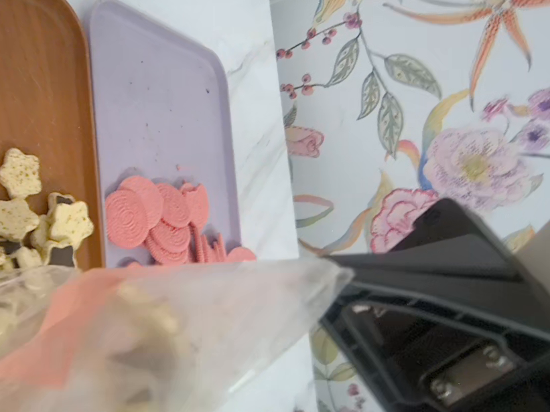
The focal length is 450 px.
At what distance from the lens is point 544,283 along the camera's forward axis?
7.85 inches

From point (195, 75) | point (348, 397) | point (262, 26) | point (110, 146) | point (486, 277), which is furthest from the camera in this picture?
point (348, 397)

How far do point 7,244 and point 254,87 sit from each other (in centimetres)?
44.7

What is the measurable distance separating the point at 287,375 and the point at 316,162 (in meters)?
0.319

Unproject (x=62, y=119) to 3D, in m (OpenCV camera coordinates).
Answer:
(-0.147, -0.057, 0.288)

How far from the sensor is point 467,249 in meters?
0.189

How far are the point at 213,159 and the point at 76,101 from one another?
0.200 metres

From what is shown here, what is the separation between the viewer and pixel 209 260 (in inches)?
16.03

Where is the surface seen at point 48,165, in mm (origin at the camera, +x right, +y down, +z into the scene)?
(-150, -25, 273)

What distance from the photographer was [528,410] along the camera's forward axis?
180 millimetres

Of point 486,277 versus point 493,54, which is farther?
point 493,54

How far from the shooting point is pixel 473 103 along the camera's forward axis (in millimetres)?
707

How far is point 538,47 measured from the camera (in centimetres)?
68.1

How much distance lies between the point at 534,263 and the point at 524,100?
1.790 feet

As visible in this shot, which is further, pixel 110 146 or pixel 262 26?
pixel 262 26

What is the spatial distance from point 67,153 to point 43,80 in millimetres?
49

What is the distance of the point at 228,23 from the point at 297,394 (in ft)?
1.540

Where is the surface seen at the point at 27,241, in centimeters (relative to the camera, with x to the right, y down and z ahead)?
(-14.9, 2.0, 24.5)

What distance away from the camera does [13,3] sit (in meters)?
0.257

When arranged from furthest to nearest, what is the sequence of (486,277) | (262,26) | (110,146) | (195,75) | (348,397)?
(348,397) > (262,26) > (195,75) > (110,146) > (486,277)

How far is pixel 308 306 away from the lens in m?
0.141

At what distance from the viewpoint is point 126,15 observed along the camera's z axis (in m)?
0.361

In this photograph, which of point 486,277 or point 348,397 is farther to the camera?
point 348,397
